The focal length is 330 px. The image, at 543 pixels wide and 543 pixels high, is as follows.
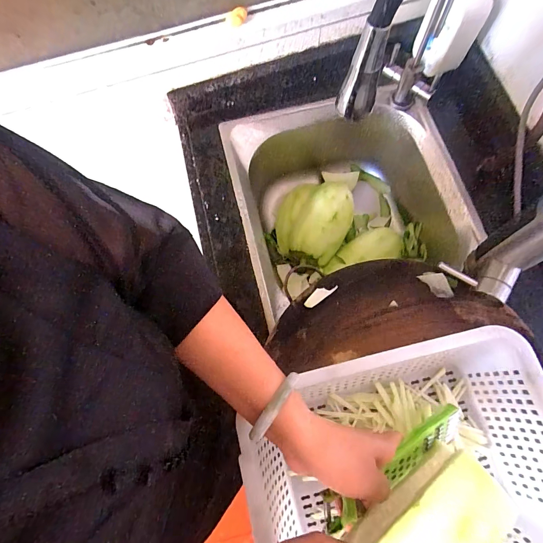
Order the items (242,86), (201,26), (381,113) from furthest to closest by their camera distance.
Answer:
(381,113) > (242,86) > (201,26)

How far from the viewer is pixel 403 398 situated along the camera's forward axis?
0.406 meters

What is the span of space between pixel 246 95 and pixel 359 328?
0.451m

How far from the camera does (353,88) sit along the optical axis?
35.9cm

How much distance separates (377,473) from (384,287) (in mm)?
244

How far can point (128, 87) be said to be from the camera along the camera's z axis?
0.538 meters

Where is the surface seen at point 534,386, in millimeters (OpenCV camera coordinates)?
(269, 117, 336)

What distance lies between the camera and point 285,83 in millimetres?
602

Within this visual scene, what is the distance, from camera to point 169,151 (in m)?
0.666

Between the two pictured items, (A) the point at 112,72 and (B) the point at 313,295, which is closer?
(B) the point at 313,295

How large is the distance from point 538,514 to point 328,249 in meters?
0.464

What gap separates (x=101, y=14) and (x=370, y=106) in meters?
0.411

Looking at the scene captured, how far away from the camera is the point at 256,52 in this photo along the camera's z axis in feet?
1.813

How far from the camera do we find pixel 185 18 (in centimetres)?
50.8

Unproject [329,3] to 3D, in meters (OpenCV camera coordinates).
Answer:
(0.097, -0.446, 0.547)

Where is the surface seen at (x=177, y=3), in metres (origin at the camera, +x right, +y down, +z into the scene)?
(-0.141, -0.403, 0.492)

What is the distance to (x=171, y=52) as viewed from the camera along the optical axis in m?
0.529

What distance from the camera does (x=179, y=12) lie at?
1.644 ft

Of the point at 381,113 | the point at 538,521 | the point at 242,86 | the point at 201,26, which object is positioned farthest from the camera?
the point at 381,113

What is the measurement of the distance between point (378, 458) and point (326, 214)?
0.443 m

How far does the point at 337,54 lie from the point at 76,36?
420 millimetres

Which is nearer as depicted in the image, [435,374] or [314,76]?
[435,374]

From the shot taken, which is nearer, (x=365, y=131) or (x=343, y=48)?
(x=343, y=48)
